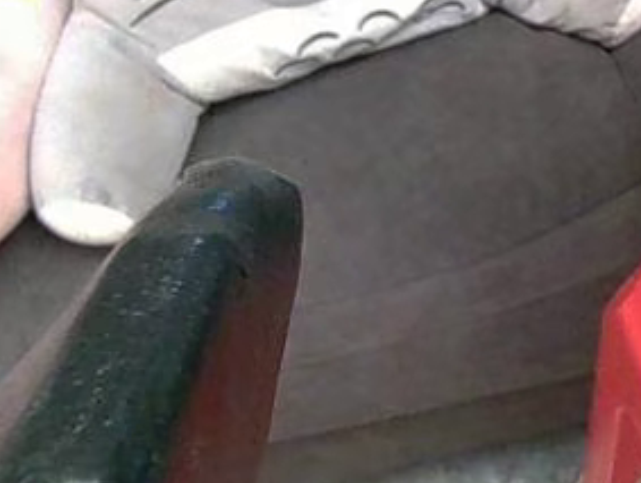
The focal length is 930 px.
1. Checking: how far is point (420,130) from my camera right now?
~65.3 cm
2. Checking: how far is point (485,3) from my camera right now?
~70.7 cm
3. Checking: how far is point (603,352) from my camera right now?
~57.0 cm
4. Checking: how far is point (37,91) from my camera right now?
~62.4 cm
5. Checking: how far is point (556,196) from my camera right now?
~62.5 cm
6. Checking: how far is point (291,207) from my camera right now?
~10.1 cm
